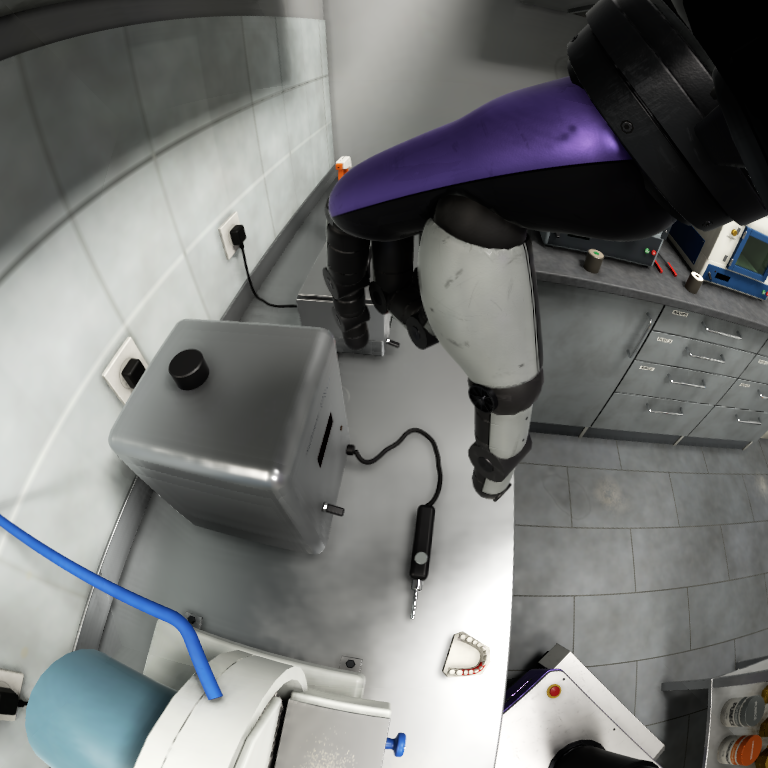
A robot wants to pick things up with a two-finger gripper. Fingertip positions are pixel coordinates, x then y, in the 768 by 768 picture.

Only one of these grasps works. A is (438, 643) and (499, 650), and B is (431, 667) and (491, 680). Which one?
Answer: A

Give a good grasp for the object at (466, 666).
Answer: [[442, 643], [496, 662]]

